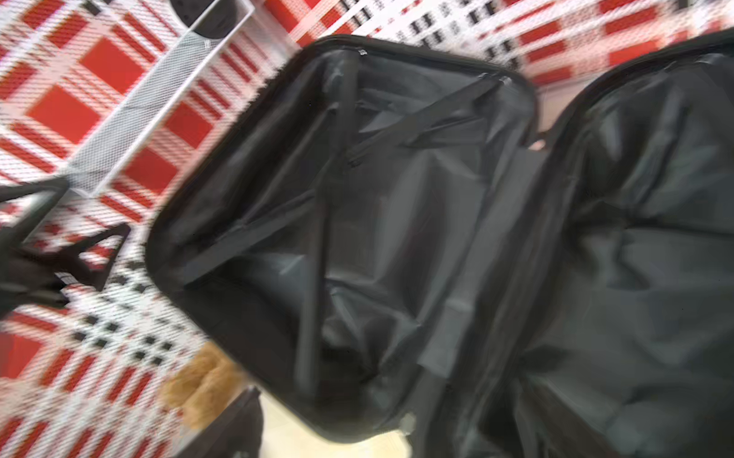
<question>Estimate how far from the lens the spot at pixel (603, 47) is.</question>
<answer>Estimated at 0.445 metres.</answer>
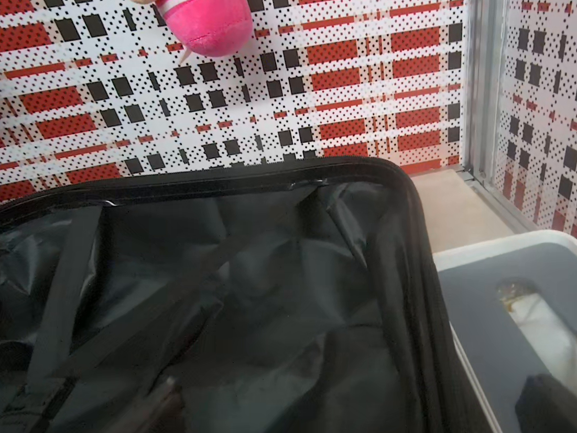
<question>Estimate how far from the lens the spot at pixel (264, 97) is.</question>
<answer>Estimated at 0.498 metres.</answer>
